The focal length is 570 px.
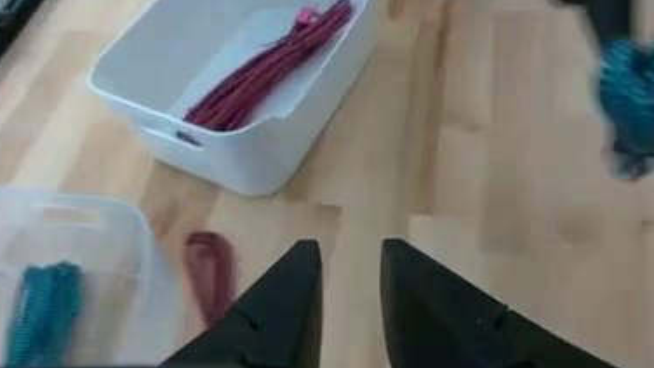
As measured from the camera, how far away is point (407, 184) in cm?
38.2

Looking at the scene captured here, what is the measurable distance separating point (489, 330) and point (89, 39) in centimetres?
53.7

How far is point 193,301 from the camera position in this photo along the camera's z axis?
353 mm

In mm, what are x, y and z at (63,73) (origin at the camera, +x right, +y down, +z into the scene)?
(-241, -101, 498)

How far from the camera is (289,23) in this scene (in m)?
0.476

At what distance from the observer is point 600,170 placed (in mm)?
369

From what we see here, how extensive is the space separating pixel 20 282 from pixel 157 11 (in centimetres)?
21.4

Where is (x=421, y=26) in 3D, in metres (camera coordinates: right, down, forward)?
(0.078, -0.131, 0.467)

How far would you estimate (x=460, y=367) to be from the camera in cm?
6.7

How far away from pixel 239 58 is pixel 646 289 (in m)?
0.334

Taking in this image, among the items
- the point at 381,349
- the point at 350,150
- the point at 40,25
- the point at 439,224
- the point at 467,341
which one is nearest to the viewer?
the point at 467,341

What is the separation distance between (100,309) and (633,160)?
0.312m

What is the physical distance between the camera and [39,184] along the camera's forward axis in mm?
426

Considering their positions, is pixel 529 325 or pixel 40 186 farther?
pixel 40 186

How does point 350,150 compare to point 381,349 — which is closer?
point 381,349

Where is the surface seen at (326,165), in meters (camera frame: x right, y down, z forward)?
(-0.001, -0.013, 0.399)

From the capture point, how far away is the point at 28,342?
32.3cm

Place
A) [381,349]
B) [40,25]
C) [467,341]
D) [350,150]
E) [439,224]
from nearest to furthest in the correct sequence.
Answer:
[467,341] → [381,349] → [439,224] → [350,150] → [40,25]

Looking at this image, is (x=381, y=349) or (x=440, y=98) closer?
(x=381, y=349)

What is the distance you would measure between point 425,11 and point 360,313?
0.272 meters

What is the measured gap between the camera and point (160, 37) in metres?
0.411

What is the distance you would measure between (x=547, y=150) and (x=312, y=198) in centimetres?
16.1

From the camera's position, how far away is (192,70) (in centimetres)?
45.2
